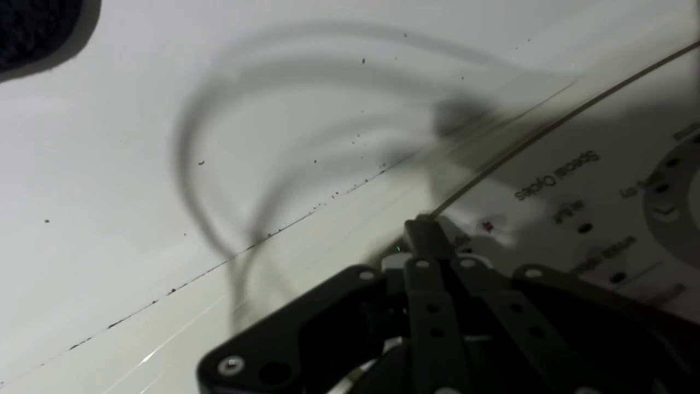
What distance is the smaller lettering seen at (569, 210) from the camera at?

About 17.2 cm

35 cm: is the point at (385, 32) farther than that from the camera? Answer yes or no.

No

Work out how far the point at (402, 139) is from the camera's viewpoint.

About 20.4 cm

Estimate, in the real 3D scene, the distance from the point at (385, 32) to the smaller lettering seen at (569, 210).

About 11.1 cm

